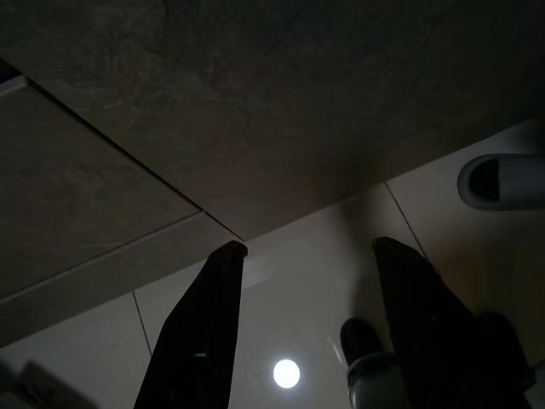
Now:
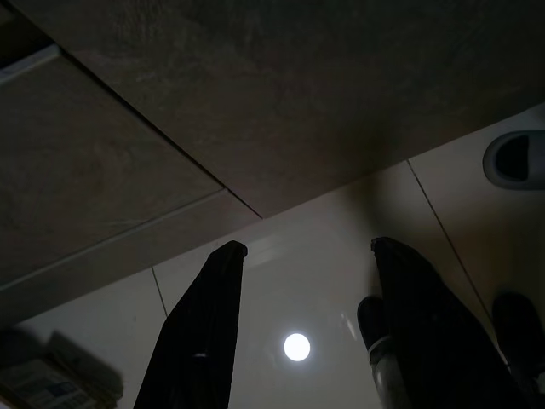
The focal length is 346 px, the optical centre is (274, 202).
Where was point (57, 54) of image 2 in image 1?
[24, 84]
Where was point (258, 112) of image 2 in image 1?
[228, 138]
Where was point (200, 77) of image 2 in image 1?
[167, 104]
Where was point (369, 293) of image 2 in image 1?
[351, 315]
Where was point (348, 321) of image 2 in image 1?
[334, 345]
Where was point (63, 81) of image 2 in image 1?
[30, 108]
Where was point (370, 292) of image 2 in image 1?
[353, 314]
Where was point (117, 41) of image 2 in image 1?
[82, 72]
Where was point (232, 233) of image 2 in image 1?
hidden
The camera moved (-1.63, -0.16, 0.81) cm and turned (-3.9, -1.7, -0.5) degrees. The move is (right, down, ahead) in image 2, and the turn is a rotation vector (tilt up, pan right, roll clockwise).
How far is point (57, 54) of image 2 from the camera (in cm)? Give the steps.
Same point in image 1: (24, 84)
Lens distortion: small
With the camera's turn undone = (24, 84) rotated by (3.9, 1.7, 0.5) degrees = (34, 58)
Shift in x = 34 − 57 = -23 px
Pixels from centre = 34 − 274 = -240 px
Depth = (focal length × move right − pixels from centre × move ahead) ÷ shift = (346 × (-1.63) − (-240) × 0.81) ÷ (-23) = (-563.98 − (-194.4)) ÷ (-23) = -369.58 ÷ (-23) = 16.1 cm
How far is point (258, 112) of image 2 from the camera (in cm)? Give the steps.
Same point in image 1: (228, 138)
Lens distortion: small
With the camera's turn undone = (228, 138) rotated by (3.9, 1.7, 0.5) degrees = (238, 113)
Shift in x = 238 − 258 = -20 px
Pixels from centre = 238 − 274 = -36 px
Depth = (focal length × move right − pixels from centre × move ahead) ÷ shift = (346 × (-1.63) − (-36) × 0.81) ÷ (-20) = (-563.98 − (-29.16)) ÷ (-20) = -534.82 ÷ (-20) = 26.7 cm
